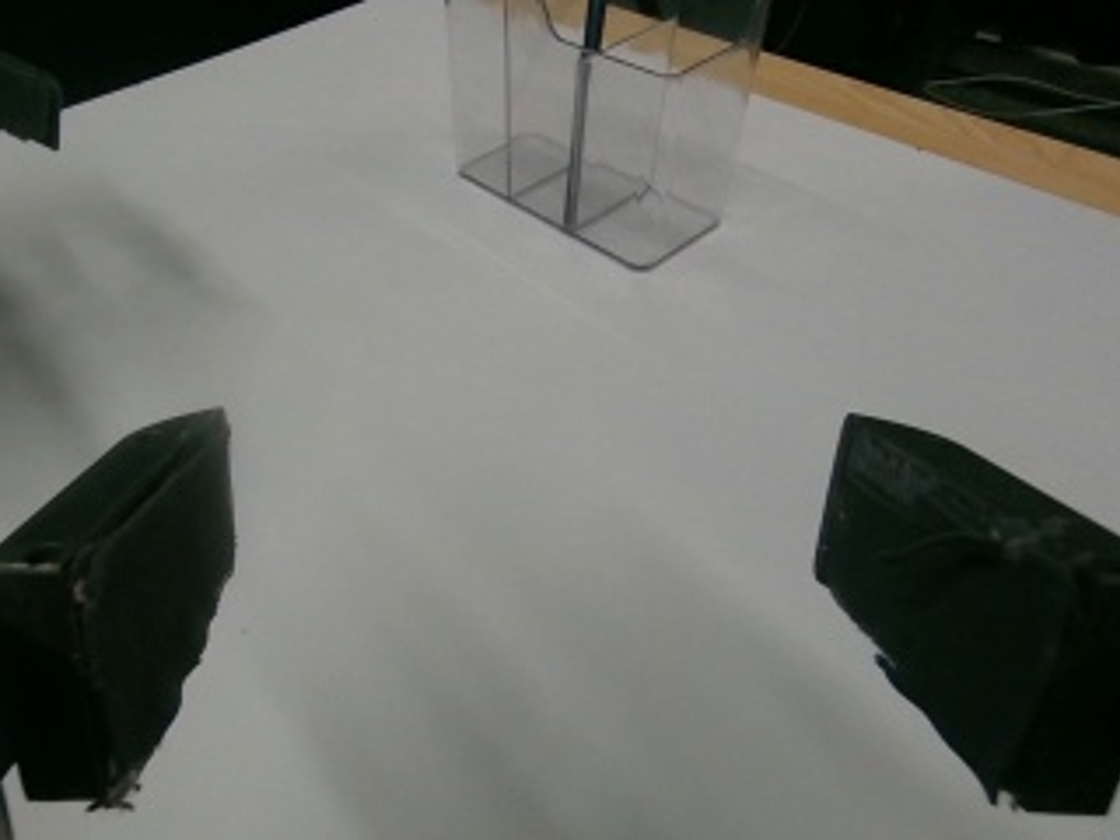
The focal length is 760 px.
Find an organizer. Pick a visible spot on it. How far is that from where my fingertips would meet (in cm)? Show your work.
Where the fingertips would meet: pixel (510, 463), depth ~ 11.2 cm
Organizer: pixel (617, 113), depth ~ 29.0 cm
Ahead = object depth - fingertip depth = 29.0 - 11.2 = 17.8 cm
Right of the fingertips ~ 5.5 cm
Down from the fingertips ~ -12.3 cm
Total distance = sqrt(ahead**2 + right**2 + down**2) = sqrt(17.8**2 + 5.5**2 + (-12.3)**2) = 22.3 cm
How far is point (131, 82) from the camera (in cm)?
61.7
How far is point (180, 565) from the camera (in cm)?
7.8
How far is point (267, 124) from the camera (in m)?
0.45
